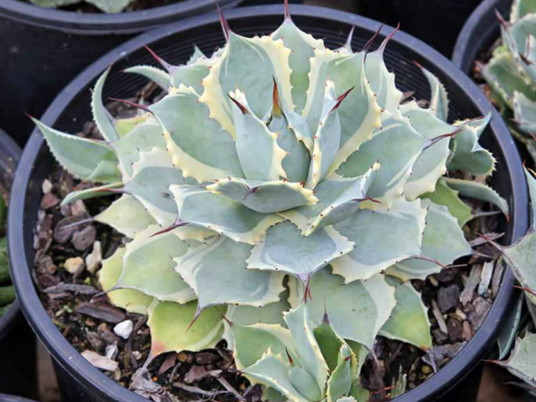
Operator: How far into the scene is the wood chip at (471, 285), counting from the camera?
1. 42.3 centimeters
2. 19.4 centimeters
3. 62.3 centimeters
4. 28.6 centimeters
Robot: 3.
